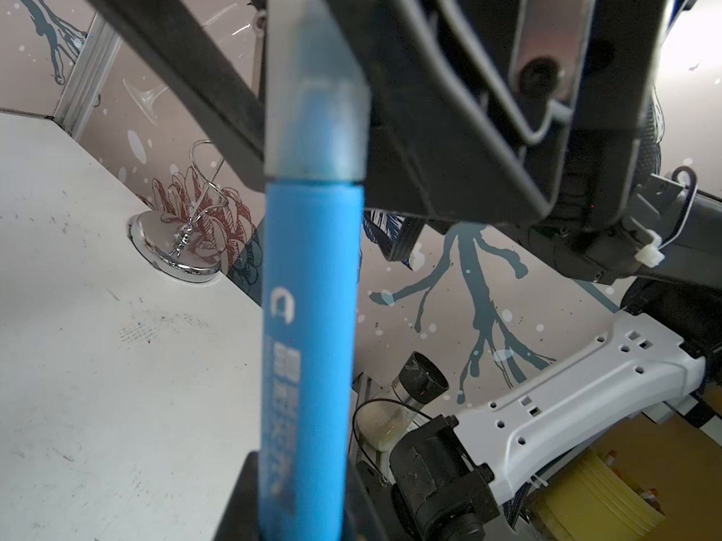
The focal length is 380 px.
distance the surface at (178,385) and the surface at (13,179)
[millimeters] About 340 millimetres.
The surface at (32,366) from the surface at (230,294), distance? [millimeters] About 317 millimetres.
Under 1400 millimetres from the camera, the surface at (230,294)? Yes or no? Yes.
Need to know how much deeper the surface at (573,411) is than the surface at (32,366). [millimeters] About 76 millimetres.
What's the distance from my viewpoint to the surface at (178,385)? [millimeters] About 378 millimetres.
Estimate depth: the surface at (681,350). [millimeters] About 354 millimetres.
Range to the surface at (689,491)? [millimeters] About 675 millimetres.
